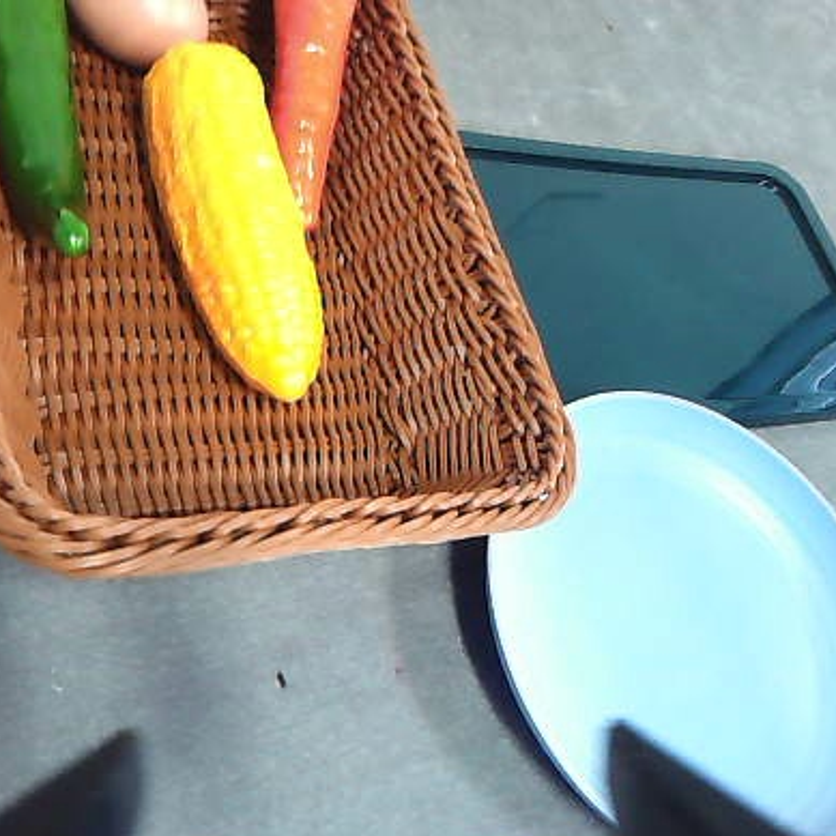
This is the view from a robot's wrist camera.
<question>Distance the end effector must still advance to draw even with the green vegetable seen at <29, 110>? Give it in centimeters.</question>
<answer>25.2cm</answer>
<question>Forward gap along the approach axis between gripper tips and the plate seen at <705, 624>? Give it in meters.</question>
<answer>0.261m</answer>
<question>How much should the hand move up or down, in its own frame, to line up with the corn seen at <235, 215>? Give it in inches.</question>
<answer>2.0in up</answer>
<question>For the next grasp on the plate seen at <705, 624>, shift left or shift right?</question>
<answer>right</answer>
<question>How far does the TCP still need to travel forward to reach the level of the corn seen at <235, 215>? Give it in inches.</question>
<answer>9.2in</answer>
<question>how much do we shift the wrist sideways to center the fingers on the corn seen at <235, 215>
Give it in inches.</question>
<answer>1.9in to the left</answer>
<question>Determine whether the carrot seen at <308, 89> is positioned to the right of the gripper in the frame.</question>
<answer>no</answer>
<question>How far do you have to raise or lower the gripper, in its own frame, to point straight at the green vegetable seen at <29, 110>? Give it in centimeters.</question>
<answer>8.4cm up</answer>
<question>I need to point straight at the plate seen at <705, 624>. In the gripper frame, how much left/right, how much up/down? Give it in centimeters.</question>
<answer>13.6cm to the right, 11.3cm down</answer>
